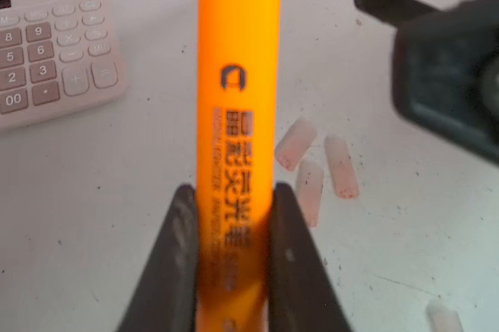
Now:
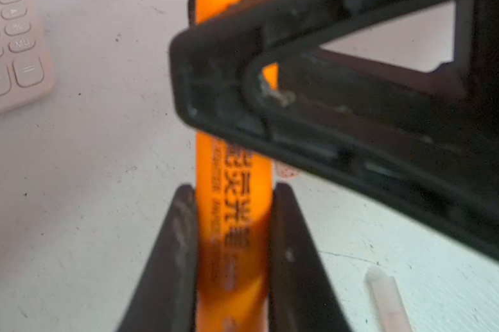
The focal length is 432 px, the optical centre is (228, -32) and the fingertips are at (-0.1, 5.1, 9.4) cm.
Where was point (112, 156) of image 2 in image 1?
[176, 159]
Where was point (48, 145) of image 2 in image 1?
[119, 143]
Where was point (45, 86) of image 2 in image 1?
[119, 89]
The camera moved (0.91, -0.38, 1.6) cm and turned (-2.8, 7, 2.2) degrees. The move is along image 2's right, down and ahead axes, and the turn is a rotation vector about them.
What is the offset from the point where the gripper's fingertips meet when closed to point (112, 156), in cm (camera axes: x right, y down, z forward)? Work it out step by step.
In image 1: (176, 159)
Lens distortion: small
Corrected for the turn = (176, 159) rotated by (2.8, -7, -2.2) degrees = (130, 141)
Shift in x = 130 − 112 = 18 px
Pixels from centre = 130 − 228 = -98 px
Depth = (focal length × move right − pixels from centre × move ahead) / shift = (432 × 0.91 − (-98) × 1.6) / 18 = (393.12 − (-156.8)) / 18 = 549.92 / 18 = 30.6 cm
Right of the camera ≈ -8.3 cm
Down from the camera ≈ 12.5 cm
From the fingertips = (right, down, depth) − fingertips = (-8.3, 12.5, 30.6) − (-0.1, 5.1, 9.4) = (-8.2, 7.4, 21.2) cm
Between the fingers? no
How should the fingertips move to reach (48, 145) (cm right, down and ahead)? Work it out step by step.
In image 1: (119, 143)
Lens distortion: small
Corrected for the turn = (119, 143) rotated by (2.8, -7, -2.2) degrees = (70, 130)
Shift in x = 70 − 48 = 22 px
Pixels from centre = 70 − 228 = -158 px
Depth = (focal length × move right − pixels from centre × move ahead) / shift = (432 × 0.91 − (-158) × 1.6) / 22 = (393.12 − (-252.8)) / 22 = 645.92 / 22 = 29.4 cm
Right of the camera ≈ -12.3 cm
Down from the camera ≈ 11.3 cm
From the fingertips = (right, down, depth) − fingertips = (-12.3, 11.3, 29.4) − (-0.1, 5.1, 9.4) = (-12.2, 6.2, 20.0) cm
Between the fingers? no
